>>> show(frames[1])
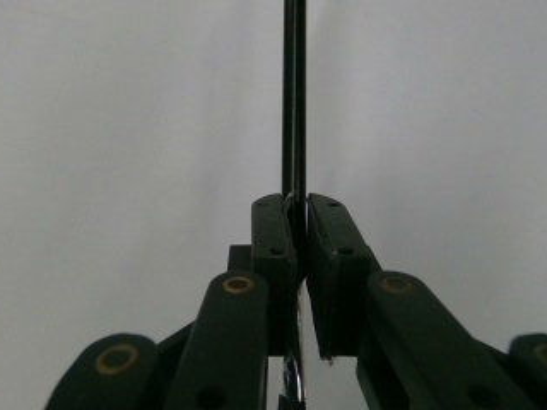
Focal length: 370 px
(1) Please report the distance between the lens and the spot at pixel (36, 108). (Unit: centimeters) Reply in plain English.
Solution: It's 17.4 cm away.
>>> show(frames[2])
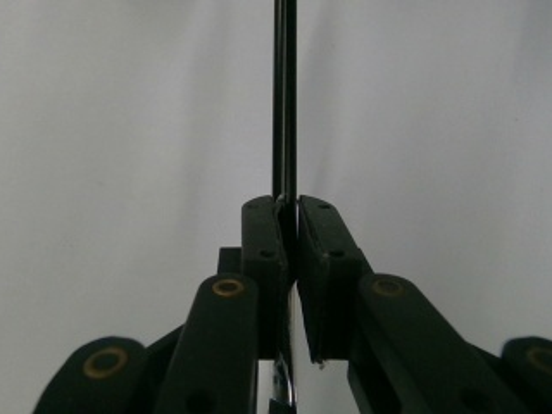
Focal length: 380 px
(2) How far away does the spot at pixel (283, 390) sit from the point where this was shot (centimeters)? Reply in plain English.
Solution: Its depth is about 8.9 cm.
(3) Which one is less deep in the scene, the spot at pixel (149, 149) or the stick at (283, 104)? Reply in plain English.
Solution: The stick at (283, 104), it seems.
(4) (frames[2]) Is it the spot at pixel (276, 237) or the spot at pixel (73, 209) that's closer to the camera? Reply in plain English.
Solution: That's the spot at pixel (276, 237).
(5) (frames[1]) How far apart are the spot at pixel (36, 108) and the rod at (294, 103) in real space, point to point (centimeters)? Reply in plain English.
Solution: That's roughly 14.6 cm.
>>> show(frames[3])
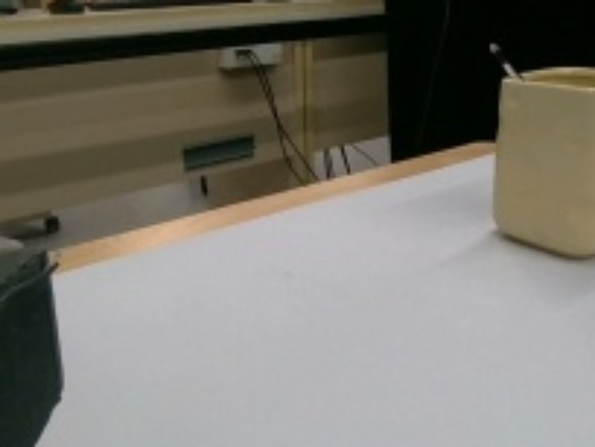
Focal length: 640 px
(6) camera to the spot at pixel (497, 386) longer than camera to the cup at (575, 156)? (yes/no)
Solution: no
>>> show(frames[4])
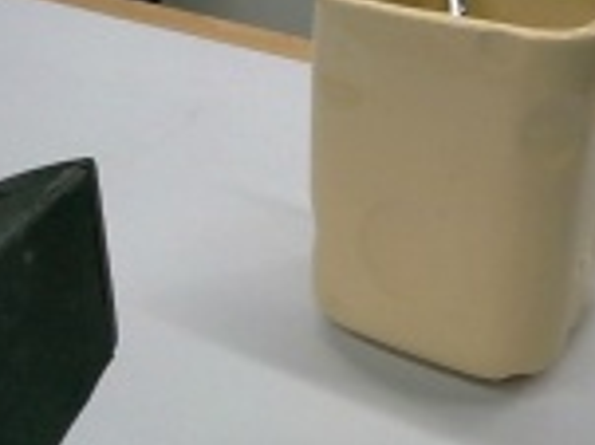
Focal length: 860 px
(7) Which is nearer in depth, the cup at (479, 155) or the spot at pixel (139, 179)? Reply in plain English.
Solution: The cup at (479, 155) is the nearer one.
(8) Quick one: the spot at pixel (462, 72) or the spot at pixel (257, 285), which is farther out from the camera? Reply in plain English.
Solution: It's the spot at pixel (257, 285).
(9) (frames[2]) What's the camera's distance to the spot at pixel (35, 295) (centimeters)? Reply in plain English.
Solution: Maybe 17.1 cm.
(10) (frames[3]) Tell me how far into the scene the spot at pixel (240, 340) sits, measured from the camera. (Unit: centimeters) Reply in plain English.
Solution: Around 33.2 cm.
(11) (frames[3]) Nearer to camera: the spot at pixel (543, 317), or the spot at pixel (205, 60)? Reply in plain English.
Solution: It's the spot at pixel (543, 317).
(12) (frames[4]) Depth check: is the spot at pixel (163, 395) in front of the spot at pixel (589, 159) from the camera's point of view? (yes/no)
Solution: no
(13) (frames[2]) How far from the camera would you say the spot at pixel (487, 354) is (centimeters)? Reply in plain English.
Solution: 6.5 cm.
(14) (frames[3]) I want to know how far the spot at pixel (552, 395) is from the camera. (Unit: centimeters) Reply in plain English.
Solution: Roughly 27.8 cm from the viewpoint.
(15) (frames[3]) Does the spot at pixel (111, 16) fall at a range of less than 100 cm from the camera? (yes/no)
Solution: no
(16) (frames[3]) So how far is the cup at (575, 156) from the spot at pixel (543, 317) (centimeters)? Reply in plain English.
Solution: approx 10.5 cm
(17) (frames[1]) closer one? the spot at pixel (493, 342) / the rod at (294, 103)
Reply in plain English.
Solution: The rod at (294, 103) is closer.
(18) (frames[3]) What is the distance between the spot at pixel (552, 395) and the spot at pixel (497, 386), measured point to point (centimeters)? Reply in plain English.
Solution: 2.4 cm or so.
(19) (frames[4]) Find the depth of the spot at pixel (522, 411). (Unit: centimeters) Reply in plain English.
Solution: Maybe 24.0 cm.
